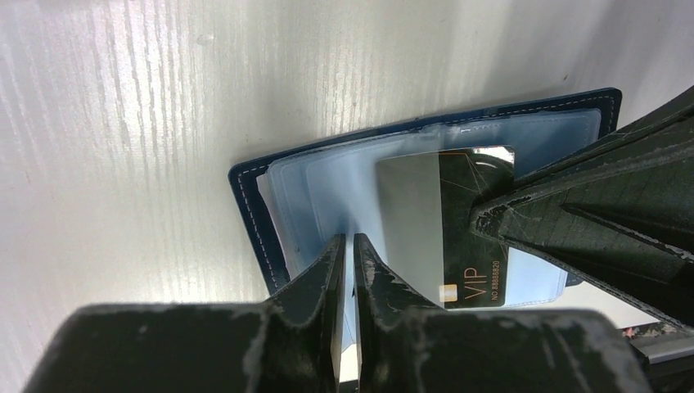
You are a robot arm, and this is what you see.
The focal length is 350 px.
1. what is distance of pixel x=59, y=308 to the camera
approx. 5.3 in
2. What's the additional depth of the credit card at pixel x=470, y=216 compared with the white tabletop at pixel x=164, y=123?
approx. 1.1 in
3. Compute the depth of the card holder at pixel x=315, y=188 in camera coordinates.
approx. 5.4 in
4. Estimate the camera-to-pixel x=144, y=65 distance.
approx. 4.2 in
